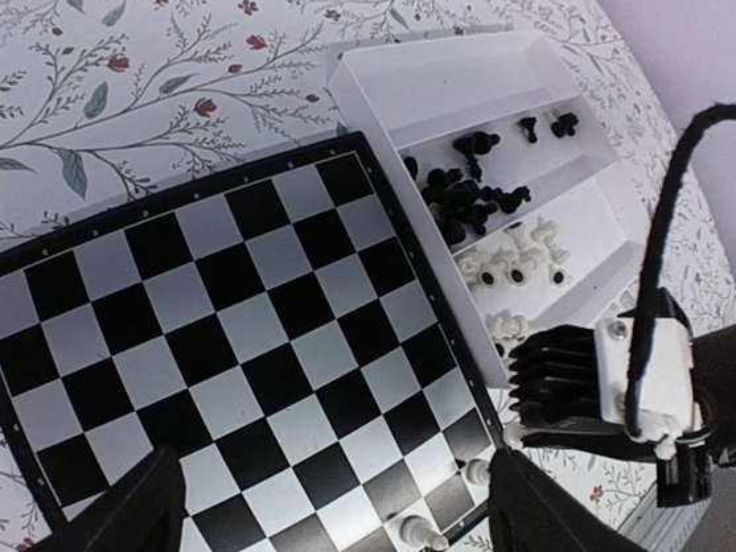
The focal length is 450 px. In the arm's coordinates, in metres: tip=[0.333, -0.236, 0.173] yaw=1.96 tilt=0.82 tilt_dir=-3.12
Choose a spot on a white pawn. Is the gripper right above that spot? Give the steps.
White pawn: at (419, 532)
Where the gripper would land: (237, 423)
Offset right in the image ≈ 0.107 m
Offset up in the image ≈ -0.072 m
Image right, in the arm's axes = (cos(yaw), sin(yaw)) = (cos(1.96), sin(1.96)) = (-0.379, 0.925)
Image up, in the arm's axes = (-sin(yaw), cos(yaw)) = (-0.925, -0.379)
Move = offset right × image right + offset up × image up = 0.107 × (-0.379, 0.925) + (-0.072) × (-0.925, -0.379) = (0.026, 0.126) m
Goal = tip + move = (0.333, -0.236) + (0.026, 0.126) = (0.359, -0.110) m
Distance to move = √(0.026² + 0.126²) = 0.129 m
Lined up (within 0.02 m)? 0.129 ≥ 0.02, so no
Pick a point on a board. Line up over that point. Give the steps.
Board: at (249, 320)
Where the gripper would land: (237, 423)
Offset right in the image ≈ 0.005 m
Offset up in the image ≈ 0.057 m
Image right, in the arm's axes = (cos(yaw), sin(yaw)) = (cos(1.96), sin(1.96)) = (-0.379, 0.925)
Image up, in the arm's axes = (-sin(yaw), cos(yaw)) = (-0.925, -0.379)
Move = offset right × image right + offset up × image up = 0.005 × (-0.379, 0.925) + 0.057 × (-0.925, -0.379) = (-0.055, -0.017) m
Goal = tip + move = (0.333, -0.236) + (-0.055, -0.017) = (0.278, -0.253) m
Distance to move = √((-0.055)² + (-0.017)²) = 0.058 m
Already lined up (within 0.02 m)? 0.058 ≥ 0.02, so no
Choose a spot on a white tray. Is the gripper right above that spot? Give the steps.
White tray: at (415, 95)
Where the gripper would land: (237, 423)
Offset right in the image ≈ 0.129 m
Offset up in the image ≈ 0.246 m
Image right, in the arm's axes = (cos(yaw), sin(yaw)) = (cos(1.96), sin(1.96)) = (-0.379, 0.925)
Image up, in the arm's axes = (-sin(yaw), cos(yaw)) = (-0.925, -0.379)
Move = offset right × image right + offset up × image up = 0.129 × (-0.379, 0.925) + 0.246 × (-0.925, -0.379) = (-0.276, 0.026) m
Goal = tip + move = (0.333, -0.236) + (-0.276, 0.026) = (0.057, -0.210) m
Distance to move = √((-0.276)² + 0.026²) = 0.277 m
Lined up (within 0.02 m)? 0.277 ≥ 0.02, so no
